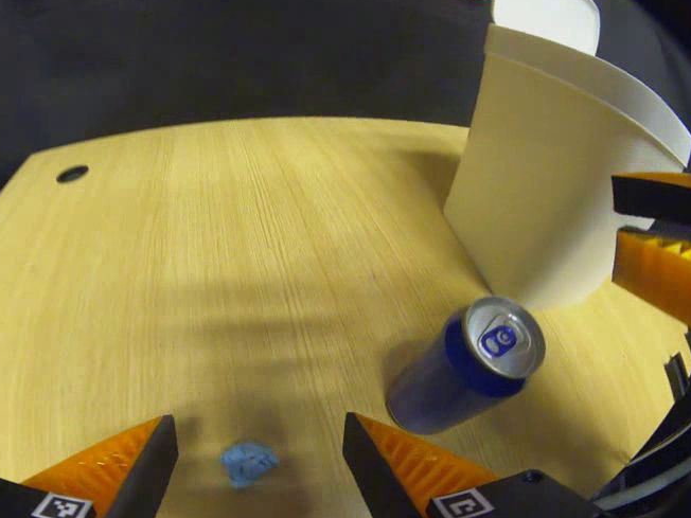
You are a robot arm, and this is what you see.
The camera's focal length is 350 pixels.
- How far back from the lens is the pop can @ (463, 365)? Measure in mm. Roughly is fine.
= 134
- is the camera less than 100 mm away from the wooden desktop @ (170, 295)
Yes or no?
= No
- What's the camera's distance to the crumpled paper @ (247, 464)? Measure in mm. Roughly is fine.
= 149
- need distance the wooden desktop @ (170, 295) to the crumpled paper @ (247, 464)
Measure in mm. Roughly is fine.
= 151
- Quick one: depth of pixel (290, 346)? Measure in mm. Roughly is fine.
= 217
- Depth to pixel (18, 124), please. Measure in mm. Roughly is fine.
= 321
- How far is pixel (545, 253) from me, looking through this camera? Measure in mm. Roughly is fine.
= 229
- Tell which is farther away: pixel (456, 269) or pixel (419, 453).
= pixel (456, 269)
